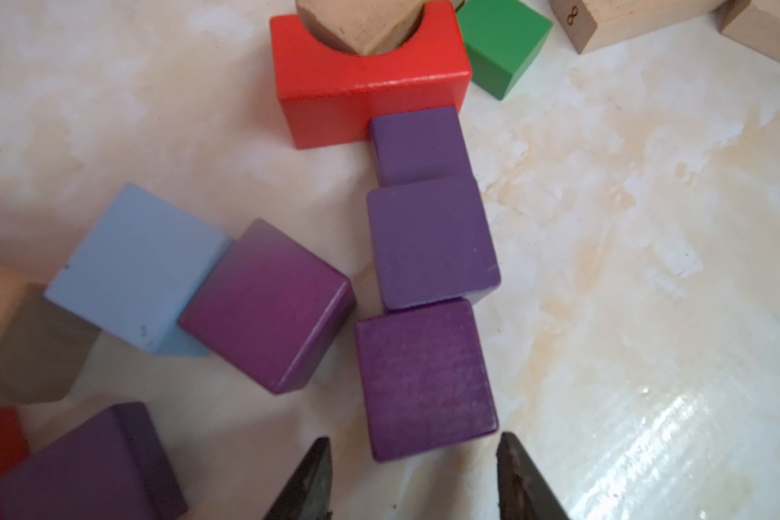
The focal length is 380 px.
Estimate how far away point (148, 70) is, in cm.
13.8
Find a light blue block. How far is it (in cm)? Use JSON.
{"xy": [133, 265], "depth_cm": 8.9}
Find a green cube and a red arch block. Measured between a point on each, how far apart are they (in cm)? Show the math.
Green cube: at (503, 39), depth ≈ 13.4 cm
Red arch block: at (367, 81), depth ≈ 11.0 cm
Difference across the image ≈ 5.1 cm
Depth difference = 13.4 − 11.0 = 2.4 cm
Distance = √(difference across the image² + depth difference²) = √(5.1² + 2.4²) = 5.6 cm
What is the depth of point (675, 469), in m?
0.112
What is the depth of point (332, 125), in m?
0.123
